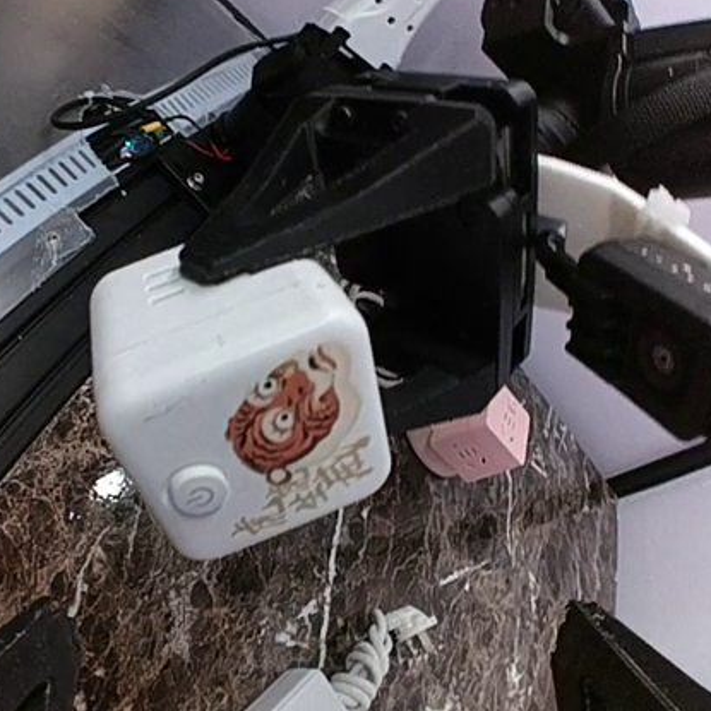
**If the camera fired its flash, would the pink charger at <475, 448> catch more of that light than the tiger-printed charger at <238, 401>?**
no

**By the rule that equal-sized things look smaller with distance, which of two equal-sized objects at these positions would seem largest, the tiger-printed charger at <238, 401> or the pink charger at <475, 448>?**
the tiger-printed charger

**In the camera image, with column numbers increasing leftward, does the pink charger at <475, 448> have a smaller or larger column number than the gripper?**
smaller

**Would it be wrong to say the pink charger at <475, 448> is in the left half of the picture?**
yes

